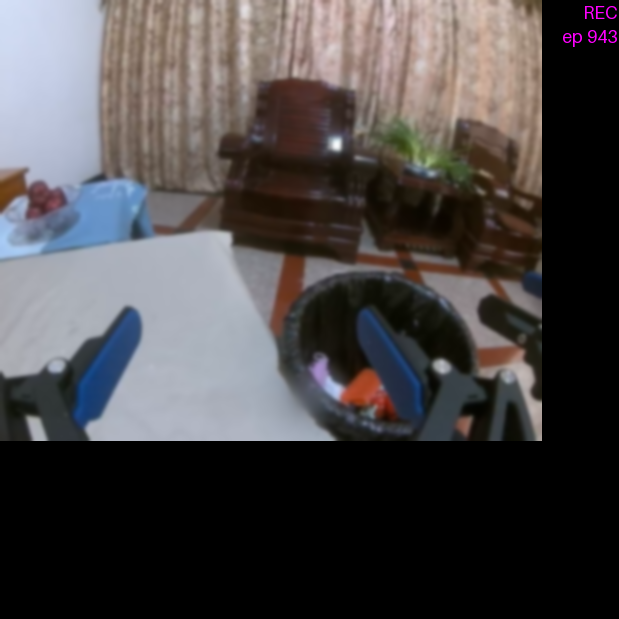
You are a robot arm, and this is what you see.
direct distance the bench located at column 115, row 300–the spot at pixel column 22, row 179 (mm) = 1314
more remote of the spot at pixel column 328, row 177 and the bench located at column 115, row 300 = spot at pixel column 328, row 177
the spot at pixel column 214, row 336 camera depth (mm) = 388
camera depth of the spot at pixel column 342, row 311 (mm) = 498
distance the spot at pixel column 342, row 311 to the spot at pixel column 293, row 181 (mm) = 1217
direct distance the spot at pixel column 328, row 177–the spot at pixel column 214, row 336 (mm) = 1569
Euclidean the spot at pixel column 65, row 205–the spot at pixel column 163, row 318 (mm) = 529
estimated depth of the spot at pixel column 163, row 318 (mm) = 407
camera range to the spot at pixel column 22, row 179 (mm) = 1041
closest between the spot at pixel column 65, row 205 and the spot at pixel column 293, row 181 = spot at pixel column 65, row 205
